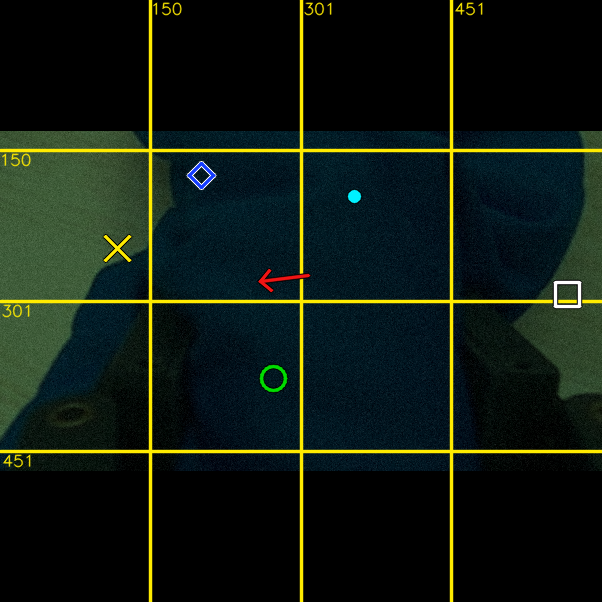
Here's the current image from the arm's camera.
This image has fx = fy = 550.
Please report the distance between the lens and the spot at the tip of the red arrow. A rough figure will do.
Close to 7 centimetres.
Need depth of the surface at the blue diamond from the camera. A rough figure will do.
The camera is 8 centimetres from the surface at the blue diamond.
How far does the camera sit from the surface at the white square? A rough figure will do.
The camera is 13 centimetres from the surface at the white square.
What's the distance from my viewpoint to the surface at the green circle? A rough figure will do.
It's roughly 7 centimetres from the lens.
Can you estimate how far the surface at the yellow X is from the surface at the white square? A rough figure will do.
~10 centimetres
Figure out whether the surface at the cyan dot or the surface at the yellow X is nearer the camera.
Should be the surface at the cyan dot.
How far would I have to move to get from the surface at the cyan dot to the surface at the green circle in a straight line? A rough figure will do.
About 3 centimetres apart.
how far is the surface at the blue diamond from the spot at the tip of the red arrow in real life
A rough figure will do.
Approximately 2 centimetres.
